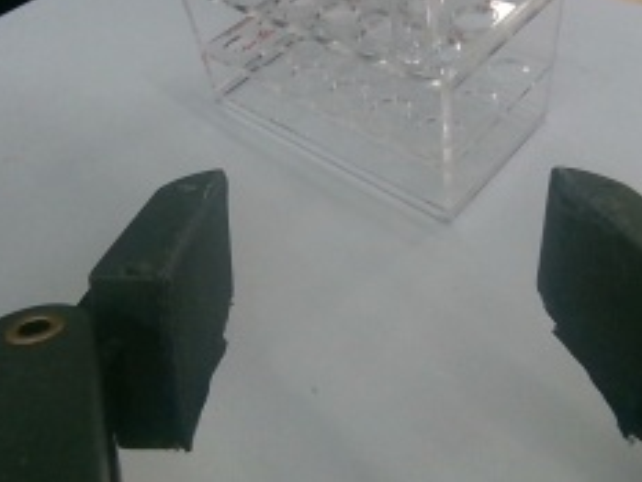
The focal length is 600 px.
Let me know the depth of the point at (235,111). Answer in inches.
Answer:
Maybe 12.6 inches.
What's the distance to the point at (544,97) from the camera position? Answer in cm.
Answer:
27.2 centimeters, roughly.
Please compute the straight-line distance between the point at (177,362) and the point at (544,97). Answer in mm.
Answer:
Straight line: 244 millimeters.
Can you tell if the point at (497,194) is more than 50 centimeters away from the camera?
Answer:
Nope
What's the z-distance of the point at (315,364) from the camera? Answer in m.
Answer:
Roughly 0.220 meters from the viewpoint.
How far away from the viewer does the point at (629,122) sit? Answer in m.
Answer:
Roughly 0.273 meters from the viewpoint.
